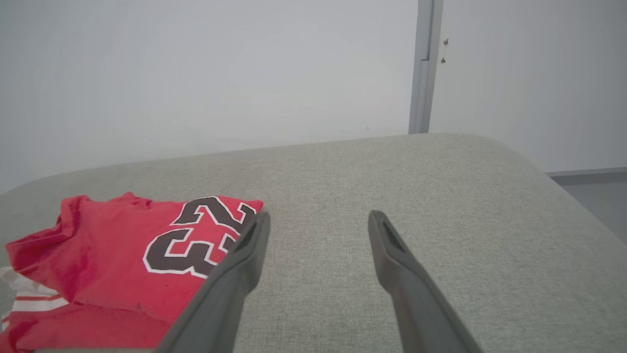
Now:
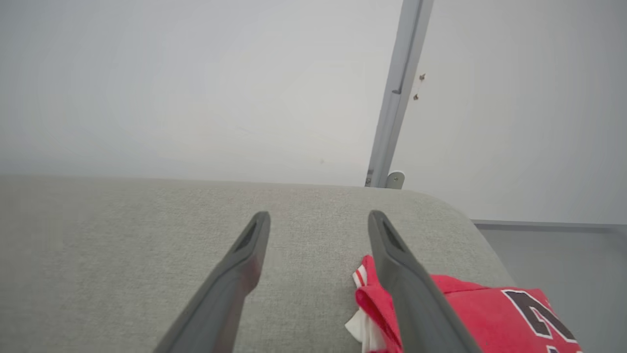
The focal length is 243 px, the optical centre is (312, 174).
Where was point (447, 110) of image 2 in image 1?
[475, 68]
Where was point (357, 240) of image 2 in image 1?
[407, 157]
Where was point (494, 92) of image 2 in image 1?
[518, 46]
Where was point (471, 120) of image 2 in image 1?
[500, 75]
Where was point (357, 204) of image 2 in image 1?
[403, 141]
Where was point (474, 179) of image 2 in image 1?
[515, 133]
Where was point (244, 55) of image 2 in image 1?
[299, 46]
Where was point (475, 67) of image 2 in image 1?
[494, 26]
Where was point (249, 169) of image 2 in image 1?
[306, 142]
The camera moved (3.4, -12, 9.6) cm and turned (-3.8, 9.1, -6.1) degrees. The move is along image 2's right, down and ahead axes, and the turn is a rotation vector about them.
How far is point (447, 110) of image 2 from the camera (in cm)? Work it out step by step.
Same point in image 1: (475, 68)
Lens distortion: small
With the camera's turn undone = (475, 68) rotated by (3.8, -9.1, 6.1) degrees = (438, 74)
Shift in y = 74 - 110 = -36 px
Pixels from centre = 74 - 174 = -100 px
Depth = (focal length * move down - pixels from centre * move ahead) / shift = (243 * (-12) - (-100) * 9.6) / (-36) = (-2916 - (-960)) / (-36) = -1956 / (-36) = 54.3 cm
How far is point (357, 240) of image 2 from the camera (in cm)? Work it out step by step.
Same point in image 1: (407, 157)
Lens distortion: small
With the camera's turn undone = (407, 157) rotated by (3.8, -9.1, 6.1) degrees = (367, 150)
Shift in y = 150 - 240 = -90 px
Pixels from centre = 150 - 174 = -24 px
Depth = (focal length * move down - pixels from centre * move ahead) / shift = (243 * (-12) - (-24) * 9.6) / (-90) = (-2916 - (-230.4)) / (-90) = -2685.6 / (-90) = 29.8 cm
